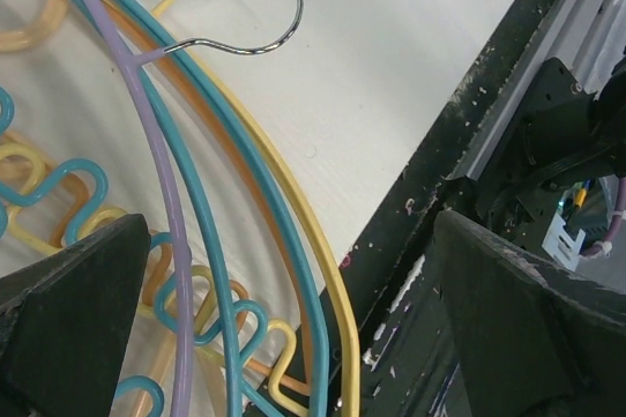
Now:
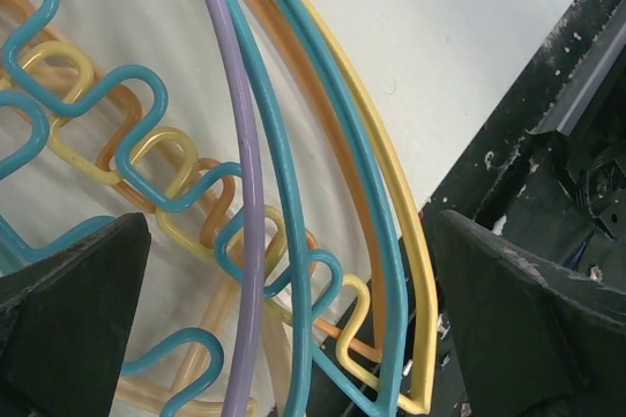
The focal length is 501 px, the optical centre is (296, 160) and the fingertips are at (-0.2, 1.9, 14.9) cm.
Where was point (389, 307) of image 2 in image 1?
[314, 346]
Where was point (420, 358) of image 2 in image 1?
[347, 390]
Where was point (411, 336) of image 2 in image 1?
[336, 373]
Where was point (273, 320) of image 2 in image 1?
[213, 367]
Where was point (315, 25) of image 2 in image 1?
[233, 109]
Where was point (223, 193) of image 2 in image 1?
[161, 257]
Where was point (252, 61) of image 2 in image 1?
[176, 147]
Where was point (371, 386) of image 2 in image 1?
[301, 416]
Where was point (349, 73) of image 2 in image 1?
[266, 147]
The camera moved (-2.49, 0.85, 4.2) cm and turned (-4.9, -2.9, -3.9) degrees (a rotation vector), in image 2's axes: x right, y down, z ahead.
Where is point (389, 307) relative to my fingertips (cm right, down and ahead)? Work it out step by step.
Match in image 1: (314, 346)
Lens distortion: small
With the camera's turn undone = (314, 346) rotated by (4.9, 2.9, 3.9) degrees = (328, 301)
Disparity in x = 328 - 389 = -61 px
Pixels from centre = 328 - 296 = 32 px
Depth = (focal length * move right - pixels from centre * move ahead) / disparity = (501 * (-2.49) - 32 * 4.2) / (-61) = (-1247.49 - 134.4) / (-61) = -1381.89 / (-61) = 22.7 cm
Right of the camera = (x - centre x) * depth / focal length = (389 - 296) * 22.7 / 501 = 4.2 cm
Down from the camera = (y - centre y) * depth / focal length = (307 - 160) * 22.7 / 501 = 6.7 cm
Offset = (right, down, depth) - fingertips = (4.2, 6.7, 22.7) - (-0.2, 1.9, 14.9) = (4.4, 4.8, 7.8) cm
Between the fingers? no
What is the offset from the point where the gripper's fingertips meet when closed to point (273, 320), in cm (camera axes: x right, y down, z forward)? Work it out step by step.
Match in image 1: (213, 367)
Lens distortion: small
With the camera's turn undone = (213, 367) rotated by (4.9, 2.9, 3.9) degrees = (229, 312)
Disparity in x = 229 - 273 = -44 px
Pixels from centre = 229 - 296 = -67 px
Depth = (focal length * move right - pixels from centre * move ahead) / disparity = (501 * (-2.49) - (-67) * 4.2) / (-44) = (-1247.49 - (-281.4)) / (-44) = -966.09 / (-44) = 22.0 cm
Right of the camera = (x - centre x) * depth / focal length = (273 - 296) * 22.0 / 501 = -1.0 cm
Down from the camera = (y - centre y) * depth / focal length = (320 - 160) * 22.0 / 501 = 7.0 cm
Offset = (right, down, depth) - fingertips = (-1.0, 7.0, 22.0) - (-0.2, 1.9, 14.9) = (-0.8, 5.1, 7.1) cm
Between the fingers? no
